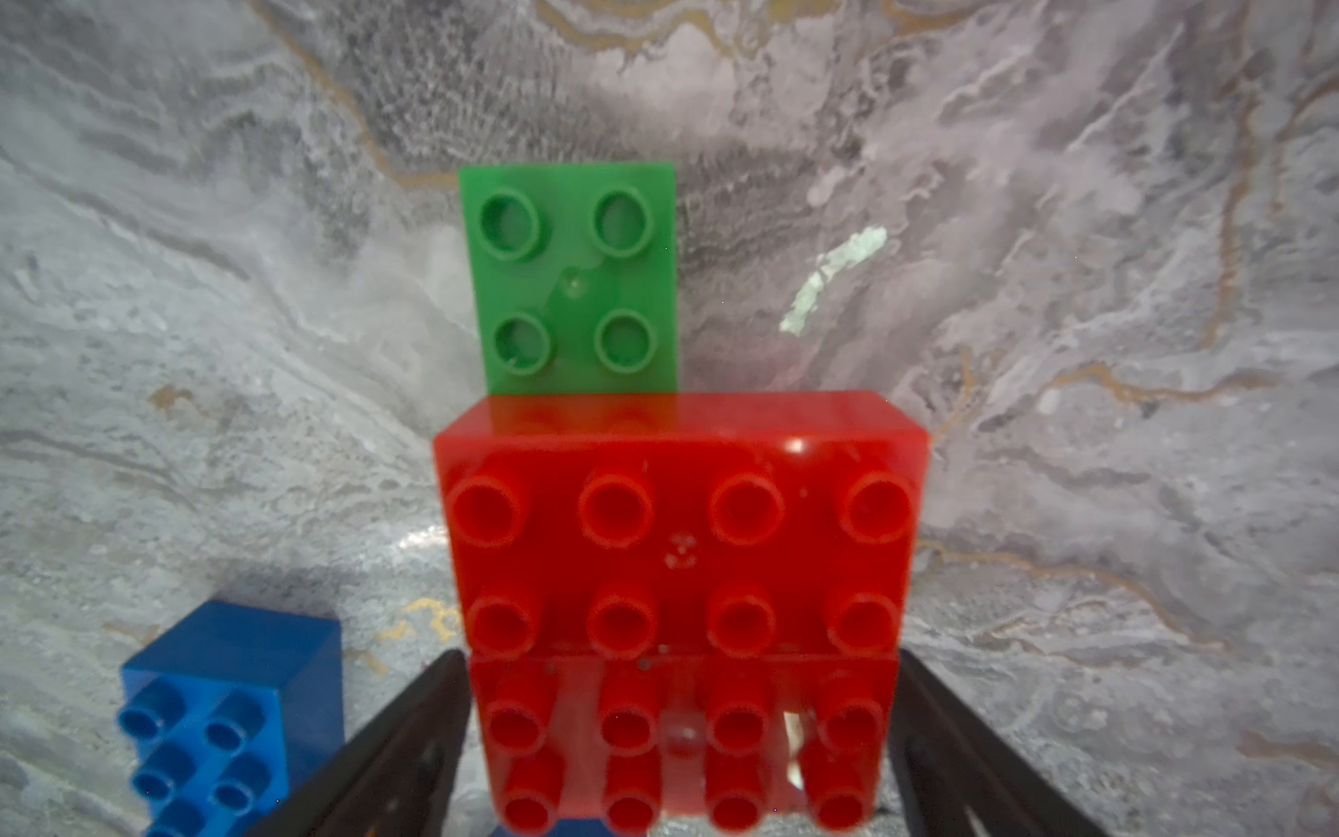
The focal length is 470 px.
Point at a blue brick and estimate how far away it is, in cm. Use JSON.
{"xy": [230, 716], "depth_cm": 9.5}
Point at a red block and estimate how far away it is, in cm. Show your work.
Location: (676, 734)
Opposite edges: (484, 746), (881, 743)
Span in the image = sqrt((881 - 484)^2 + (746 - 743)^2) = 397 px
Real span: about 5.9 cm
Depth = focal length * real span / span in the image = 470 * 5.9 / 397 = 7.0 cm
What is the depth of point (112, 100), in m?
0.083
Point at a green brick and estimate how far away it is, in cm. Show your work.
Location: (569, 231)
Opposite edges: (473, 280), (675, 277)
Span in the image = sqrt((675 - 473)^2 + (280 - 277)^2) = 202 px
Real span: about 3.1 cm
Depth = focal length * real span / span in the image = 470 * 3.1 / 202 = 7.2 cm
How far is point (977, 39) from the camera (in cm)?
8.0
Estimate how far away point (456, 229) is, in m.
0.089
